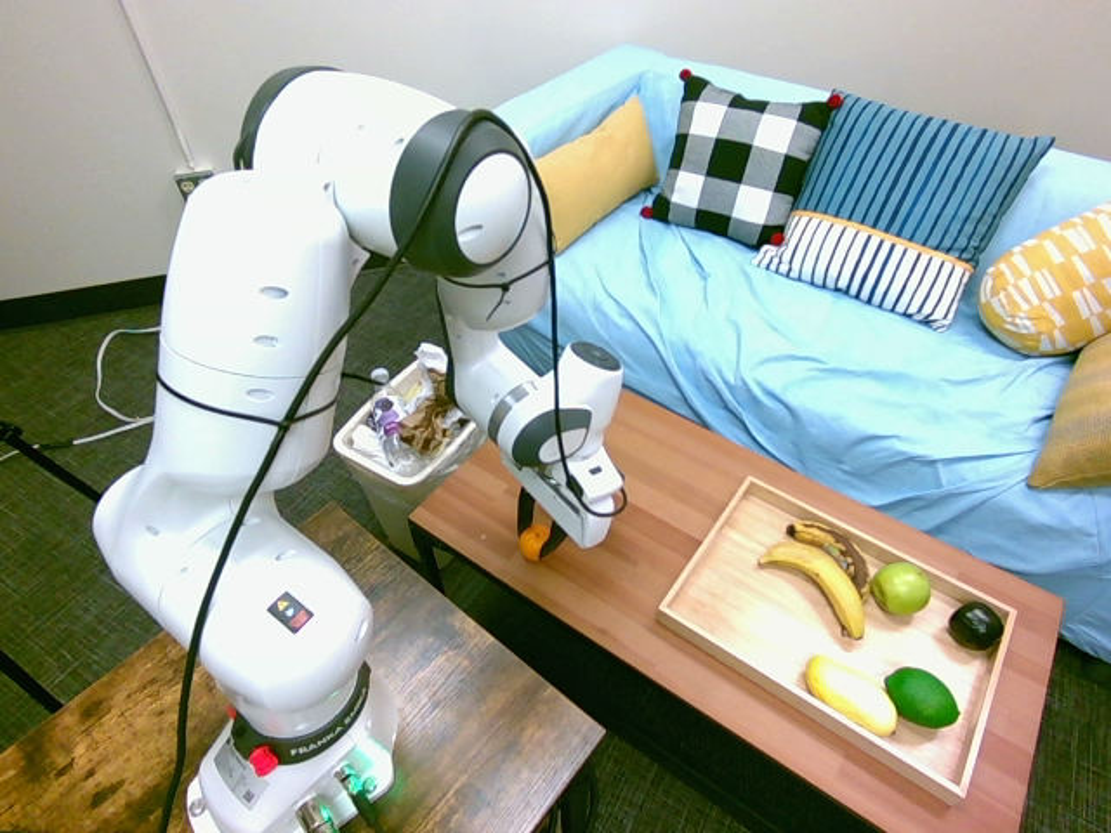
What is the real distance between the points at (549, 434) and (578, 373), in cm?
8.7
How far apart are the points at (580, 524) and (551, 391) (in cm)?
21.9
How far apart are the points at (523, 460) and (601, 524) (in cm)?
18.0
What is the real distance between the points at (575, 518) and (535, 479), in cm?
8.6
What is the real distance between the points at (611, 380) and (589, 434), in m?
0.070
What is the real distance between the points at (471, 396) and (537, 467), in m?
0.117
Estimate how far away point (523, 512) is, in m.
1.048
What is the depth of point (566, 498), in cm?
95.2
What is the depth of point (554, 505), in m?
0.973
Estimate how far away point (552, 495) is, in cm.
97.0
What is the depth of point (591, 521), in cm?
91.5
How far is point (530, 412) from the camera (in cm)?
79.8
